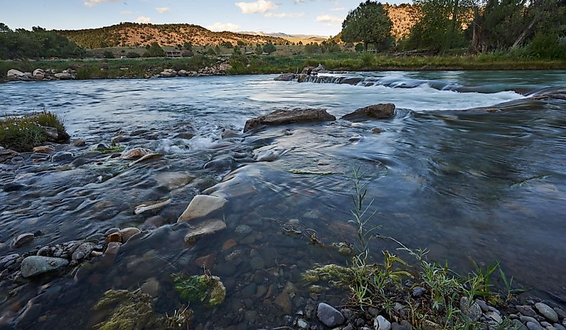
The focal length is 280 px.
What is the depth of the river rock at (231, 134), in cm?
603.5
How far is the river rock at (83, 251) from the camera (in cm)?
213.5
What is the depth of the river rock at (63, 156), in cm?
453.9
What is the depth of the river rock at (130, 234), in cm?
236.5
